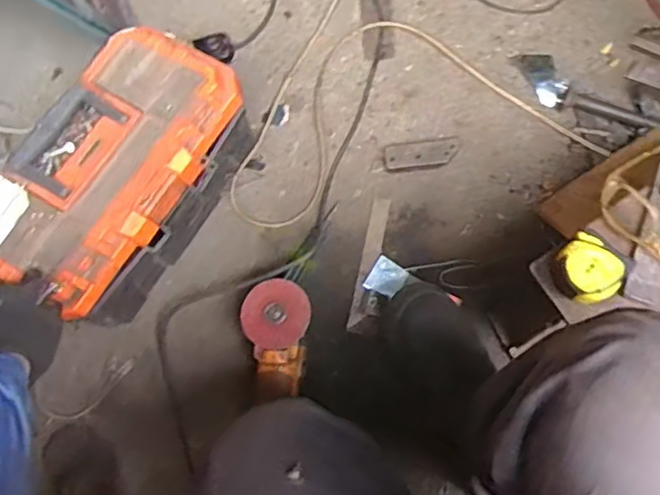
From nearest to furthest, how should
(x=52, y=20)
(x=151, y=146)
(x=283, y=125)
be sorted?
1. (x=151, y=146)
2. (x=283, y=125)
3. (x=52, y=20)

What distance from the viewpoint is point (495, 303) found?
899mm

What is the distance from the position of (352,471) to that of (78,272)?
1.355 ft

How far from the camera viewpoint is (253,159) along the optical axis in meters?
1.01

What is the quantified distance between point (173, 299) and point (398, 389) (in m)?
0.37

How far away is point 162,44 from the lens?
0.87 metres

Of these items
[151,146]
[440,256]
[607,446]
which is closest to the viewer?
[607,446]

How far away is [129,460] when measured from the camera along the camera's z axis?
96.8 centimetres

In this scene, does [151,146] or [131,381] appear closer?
[151,146]

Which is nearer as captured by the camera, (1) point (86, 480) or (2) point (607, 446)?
(2) point (607, 446)

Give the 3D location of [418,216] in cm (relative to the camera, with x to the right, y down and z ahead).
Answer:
(13.9, -4.9, 95.9)

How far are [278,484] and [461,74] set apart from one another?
708mm

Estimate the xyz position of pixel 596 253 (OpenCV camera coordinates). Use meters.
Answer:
(0.270, 0.006, 0.607)

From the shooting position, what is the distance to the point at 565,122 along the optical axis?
3.158ft

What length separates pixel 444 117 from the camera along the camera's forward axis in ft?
3.27

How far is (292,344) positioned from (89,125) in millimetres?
387

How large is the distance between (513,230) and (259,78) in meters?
0.49

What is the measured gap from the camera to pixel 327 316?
93.3cm

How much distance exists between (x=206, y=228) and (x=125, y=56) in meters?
0.27

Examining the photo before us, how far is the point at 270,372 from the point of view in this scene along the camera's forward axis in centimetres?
85.4

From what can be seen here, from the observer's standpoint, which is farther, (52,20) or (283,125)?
(52,20)

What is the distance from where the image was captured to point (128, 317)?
96.0cm

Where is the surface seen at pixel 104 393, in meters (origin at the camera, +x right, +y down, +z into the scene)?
(-0.313, 0.203, 0.933)
